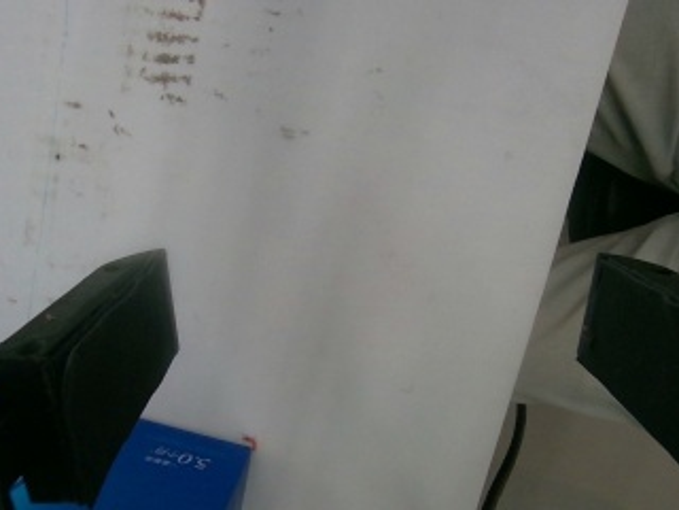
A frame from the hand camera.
- What distance separates the point at (x=149, y=213) from the point at (x=64, y=192)?
[A] 13 mm
[B] 53 mm
[C] 26 mm
[D] 107 mm
- [B]
- Check whether the distance from the camera to the point at (x=149, y=213) exceeds 160 mm.
[A] Yes
[B] No
- [A]
- Along the viewing direction, how far away is the point at (x=531, y=130)?
[A] 256 mm
[B] 165 mm
- [A]
